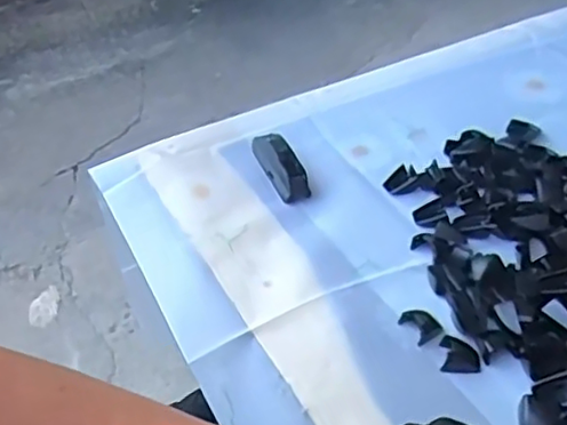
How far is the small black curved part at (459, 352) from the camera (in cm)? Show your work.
Edges: (441, 366), (481, 366)
Actual span ≈ 2.3 cm
Span in the image = 481 - 441 = 40 px
Focal length ≈ 700 px
Depth = focal length × actual span / span in the image = 700 × 2.3 / 40 = 40.2 cm
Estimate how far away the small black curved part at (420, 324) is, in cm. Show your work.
Edges: (407, 310), (434, 340)
Actual span ≈ 2.4 cm
Span in the image = √((434 - 407)² + (340 - 310)²) = 40 px
Depth = focal length × actual span / span in the image = 700 × 2.4 / 40 = 42.0 cm
